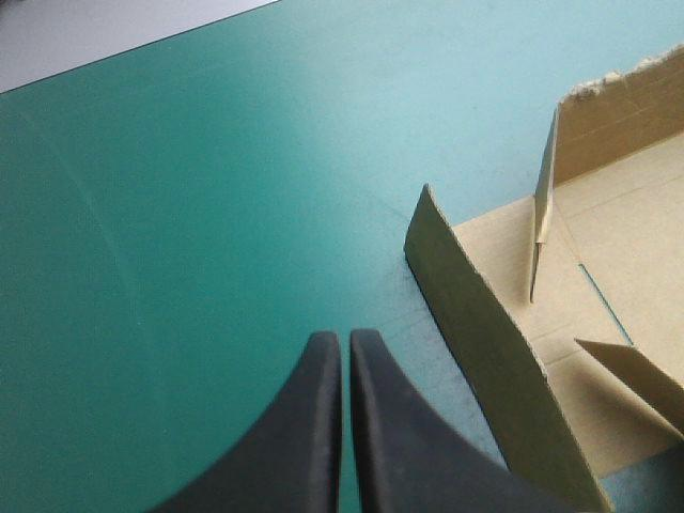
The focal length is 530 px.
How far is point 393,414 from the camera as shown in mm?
81

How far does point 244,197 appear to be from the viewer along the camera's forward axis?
1.380 feet

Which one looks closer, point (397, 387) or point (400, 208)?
point (397, 387)

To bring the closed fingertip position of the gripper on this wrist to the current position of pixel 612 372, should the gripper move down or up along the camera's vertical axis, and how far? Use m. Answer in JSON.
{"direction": "down", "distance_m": 0.049}

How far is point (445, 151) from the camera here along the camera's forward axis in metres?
0.41

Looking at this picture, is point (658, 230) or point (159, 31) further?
point (159, 31)

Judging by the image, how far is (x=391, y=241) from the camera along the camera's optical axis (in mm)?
386

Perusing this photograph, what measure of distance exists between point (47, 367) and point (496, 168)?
36.1 cm

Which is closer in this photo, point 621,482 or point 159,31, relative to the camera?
point 621,482

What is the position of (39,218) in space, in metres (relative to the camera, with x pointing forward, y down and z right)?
(0.444, -0.010, -0.248)

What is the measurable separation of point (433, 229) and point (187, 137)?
24.2 centimetres

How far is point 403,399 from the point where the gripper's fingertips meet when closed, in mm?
35

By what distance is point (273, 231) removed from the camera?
40.6 centimetres

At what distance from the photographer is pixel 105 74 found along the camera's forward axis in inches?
19.52

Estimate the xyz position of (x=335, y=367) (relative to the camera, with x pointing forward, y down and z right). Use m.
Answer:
(0.099, 0.026, -0.001)

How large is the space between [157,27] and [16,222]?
0.724ft

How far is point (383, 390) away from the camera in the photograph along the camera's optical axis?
0.09m

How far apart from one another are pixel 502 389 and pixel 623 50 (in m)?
0.29

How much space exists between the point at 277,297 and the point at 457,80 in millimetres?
227

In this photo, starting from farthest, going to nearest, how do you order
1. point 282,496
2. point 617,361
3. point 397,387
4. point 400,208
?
1. point 400,208
2. point 617,361
3. point 397,387
4. point 282,496

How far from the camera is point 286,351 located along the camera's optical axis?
37.1cm

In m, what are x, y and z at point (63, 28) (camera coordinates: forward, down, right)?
(0.532, -0.201, -0.273)

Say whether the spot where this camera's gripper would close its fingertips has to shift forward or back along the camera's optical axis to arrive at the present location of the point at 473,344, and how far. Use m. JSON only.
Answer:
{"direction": "forward", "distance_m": 0.196}

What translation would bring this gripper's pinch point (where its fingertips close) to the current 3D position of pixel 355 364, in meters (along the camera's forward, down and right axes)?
(-0.021, -0.006, 0.002)

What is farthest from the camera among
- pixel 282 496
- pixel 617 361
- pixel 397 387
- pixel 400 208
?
pixel 400 208

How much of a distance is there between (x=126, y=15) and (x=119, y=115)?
0.12 m

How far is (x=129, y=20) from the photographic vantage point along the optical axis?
1.704 ft
